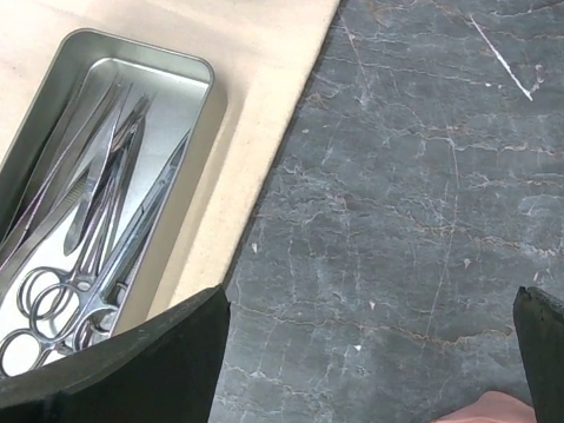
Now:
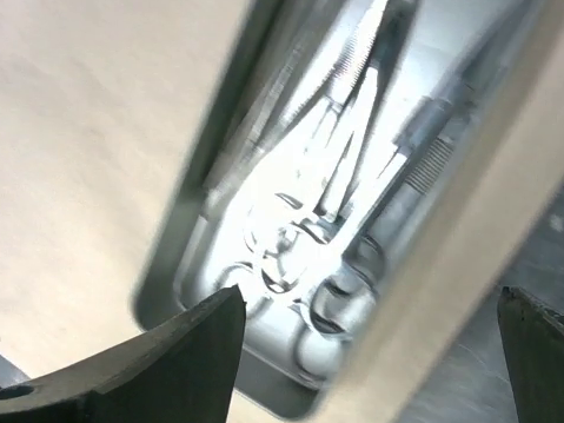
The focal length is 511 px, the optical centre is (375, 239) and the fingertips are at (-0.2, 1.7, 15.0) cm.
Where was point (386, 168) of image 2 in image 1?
[131, 232]
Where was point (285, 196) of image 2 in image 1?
[55, 267]
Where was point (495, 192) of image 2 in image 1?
[208, 234]
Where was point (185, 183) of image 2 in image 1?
out of view
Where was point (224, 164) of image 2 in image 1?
[3, 253]
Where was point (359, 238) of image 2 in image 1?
[115, 285]
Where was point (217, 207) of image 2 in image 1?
out of view
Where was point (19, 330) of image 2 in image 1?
out of view
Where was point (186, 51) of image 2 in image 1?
out of view
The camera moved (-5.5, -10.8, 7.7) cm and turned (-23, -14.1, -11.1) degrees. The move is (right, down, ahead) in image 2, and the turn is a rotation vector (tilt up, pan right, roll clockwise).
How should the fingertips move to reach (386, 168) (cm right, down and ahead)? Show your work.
Same point in image 1: (131, 232)
Lens distortion: small
Corrected for the turn = (131, 232) rotated by (23, 14.1, 11.1) degrees = (282, -14)
Parallax in y = -14 - 168 = -182 px
Pixels from centre = -14 - 239 = -253 px
Depth = (focal length * move down - pixels from centre * move ahead) / parallax = (511 * (-10.8) - (-253) * 7.7) / (-182) = (-5518.8 - (-1948.1)) / (-182) = -3570.7 / (-182) = 19.6 cm
Right of the camera = (x - centre x) * depth / focal length = (386 - 375) * 19.6 / 511 = 0.4 cm
Down from the camera = (y - centre y) * depth / focal length = (168 - 239) * 19.6 / 511 = -2.7 cm
Offset = (right, down, depth) - fingertips = (0.4, -2.7, 19.6) - (-0.2, 1.7, 15.0) = (0.6, -4.4, 4.6) cm
Between the fingers? no
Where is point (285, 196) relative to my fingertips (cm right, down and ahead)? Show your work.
Same point in image 1: (55, 267)
Lens distortion: small
Corrected for the turn = (55, 267) rotated by (23, 14.1, 11.1) degrees = (212, 13)
Parallax in y = 13 - 196 = -183 px
Pixels from centre = 13 - 239 = -226 px
Depth = (focal length * move down - pixels from centre * move ahead) / parallax = (511 * (-10.8) - (-226) * 7.7) / (-183) = (-5518.8 - (-1740.2)) / (-183) = -3778.6 / (-183) = 20.6 cm
Right of the camera = (x - centre x) * depth / focal length = (285 - 375) * 20.6 / 511 = -3.6 cm
Down from the camera = (y - centre y) * depth / focal length = (196 - 239) * 20.6 / 511 = -1.7 cm
Offset = (right, down, depth) - fingertips = (-3.6, -1.7, 20.6) - (-0.2, 1.7, 15.0) = (-3.4, -3.4, 5.6) cm
Between the fingers? no
